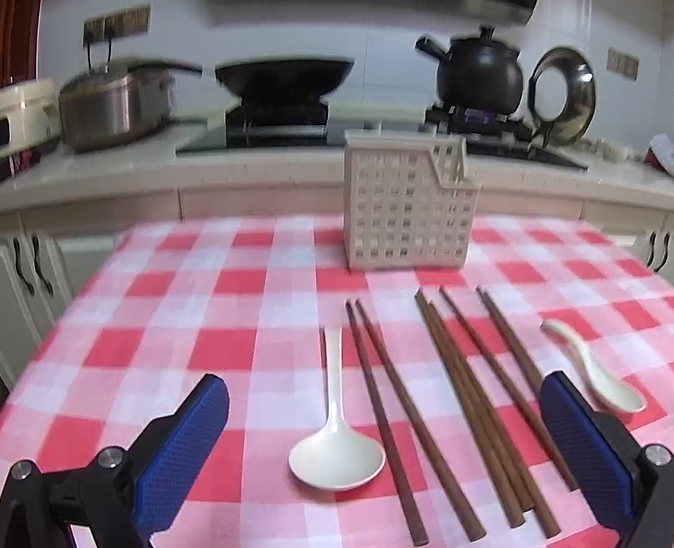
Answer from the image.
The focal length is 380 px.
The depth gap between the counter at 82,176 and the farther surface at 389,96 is 524 mm.
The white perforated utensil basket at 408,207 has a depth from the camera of 397 mm.
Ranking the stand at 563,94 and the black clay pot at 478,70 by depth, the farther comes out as the stand.
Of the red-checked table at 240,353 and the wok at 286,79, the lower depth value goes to the red-checked table.
